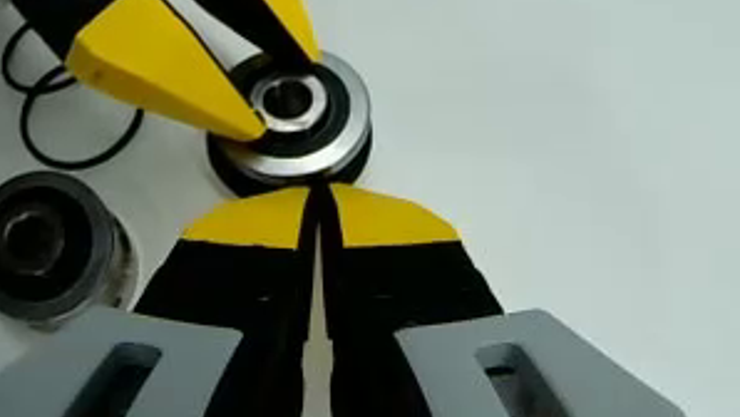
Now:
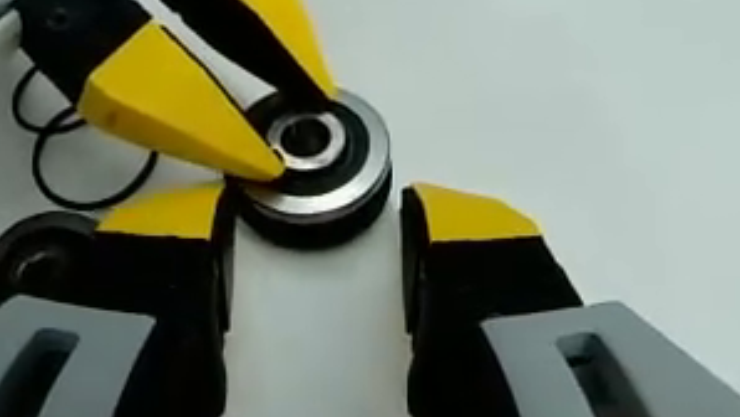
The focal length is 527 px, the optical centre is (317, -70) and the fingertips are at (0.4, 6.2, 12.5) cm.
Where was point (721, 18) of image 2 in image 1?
[710, 1]
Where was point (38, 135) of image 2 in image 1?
[26, 95]
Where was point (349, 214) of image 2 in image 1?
[328, 177]
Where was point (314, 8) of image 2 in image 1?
out of view
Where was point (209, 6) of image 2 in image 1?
out of view
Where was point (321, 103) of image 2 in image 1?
[305, 65]
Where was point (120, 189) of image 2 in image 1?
[106, 148]
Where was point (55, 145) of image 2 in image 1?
[44, 104]
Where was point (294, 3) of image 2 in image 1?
out of view
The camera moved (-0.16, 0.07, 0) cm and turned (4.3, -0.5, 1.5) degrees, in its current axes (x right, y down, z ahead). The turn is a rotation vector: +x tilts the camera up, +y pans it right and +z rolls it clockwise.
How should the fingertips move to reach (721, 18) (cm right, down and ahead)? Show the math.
Match in image 1: (710, 1)
Lens distortion: too large to triangulate
Estimated depth ~ 17.2 cm
Right of the camera ~ 17.0 cm
Down from the camera ~ 3.7 cm
From the fingertips = (right, down, depth) - fingertips = (17.0, 3.7, 17.2) - (0.4, 6.2, 12.5) = (16.6, -2.5, 4.7) cm
Between the fingers? no
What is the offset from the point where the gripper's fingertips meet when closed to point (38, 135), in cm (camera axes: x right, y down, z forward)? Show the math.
Match in image 1: (26, 95)
Lens distortion: too large to triangulate
Estimated depth ~ 14.8 cm
Right of the camera ~ -9.2 cm
Down from the camera ~ 6.8 cm
From the fingertips = (right, down, depth) - fingertips = (-9.2, 6.8, 14.8) - (0.4, 6.2, 12.5) = (-9.6, 0.6, 2.3) cm
Between the fingers? no
